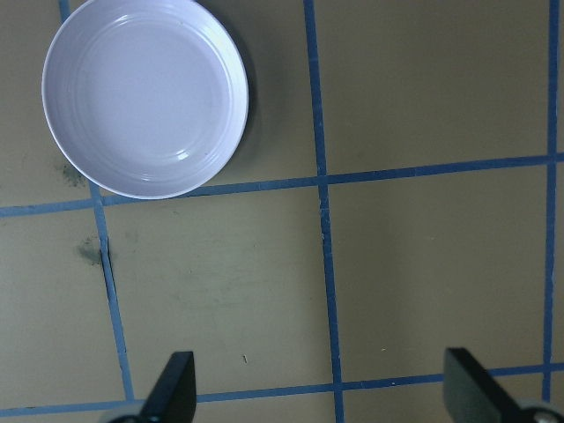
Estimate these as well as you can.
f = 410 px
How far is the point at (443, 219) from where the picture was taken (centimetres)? about 43.4cm
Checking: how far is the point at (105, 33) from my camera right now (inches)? about 15.6in
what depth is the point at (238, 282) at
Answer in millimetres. about 447mm
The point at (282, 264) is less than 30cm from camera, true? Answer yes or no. no
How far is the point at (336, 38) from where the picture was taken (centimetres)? about 40.4cm
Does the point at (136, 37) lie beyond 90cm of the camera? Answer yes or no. no
